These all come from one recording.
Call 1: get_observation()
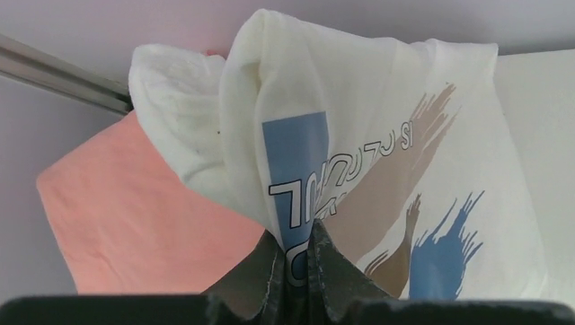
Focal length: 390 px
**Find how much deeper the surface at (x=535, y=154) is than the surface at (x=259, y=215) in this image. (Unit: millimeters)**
180 mm

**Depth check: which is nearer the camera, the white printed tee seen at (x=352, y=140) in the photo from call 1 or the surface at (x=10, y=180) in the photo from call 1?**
the white printed tee seen at (x=352, y=140) in the photo from call 1

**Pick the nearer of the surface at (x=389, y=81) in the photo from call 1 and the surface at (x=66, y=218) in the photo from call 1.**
the surface at (x=389, y=81) in the photo from call 1

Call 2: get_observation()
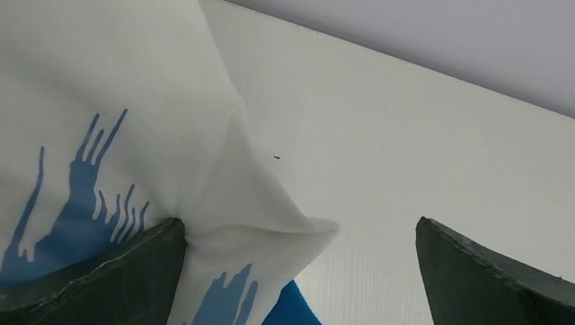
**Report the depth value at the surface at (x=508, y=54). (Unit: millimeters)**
309 mm

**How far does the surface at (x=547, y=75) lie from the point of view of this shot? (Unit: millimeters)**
337 mm

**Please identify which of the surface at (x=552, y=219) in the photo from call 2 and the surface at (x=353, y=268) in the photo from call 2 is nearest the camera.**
the surface at (x=353, y=268) in the photo from call 2

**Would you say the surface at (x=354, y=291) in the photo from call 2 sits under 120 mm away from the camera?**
no

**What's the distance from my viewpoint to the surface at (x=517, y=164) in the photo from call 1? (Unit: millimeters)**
281 mm

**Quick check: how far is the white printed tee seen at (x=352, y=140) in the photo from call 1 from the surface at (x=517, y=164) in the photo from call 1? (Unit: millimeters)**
201 mm

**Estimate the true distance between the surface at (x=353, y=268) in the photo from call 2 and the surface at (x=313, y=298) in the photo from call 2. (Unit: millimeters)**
37 mm

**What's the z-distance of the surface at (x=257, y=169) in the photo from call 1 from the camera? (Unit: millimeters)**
114 mm

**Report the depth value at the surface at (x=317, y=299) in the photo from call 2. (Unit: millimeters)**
256 mm

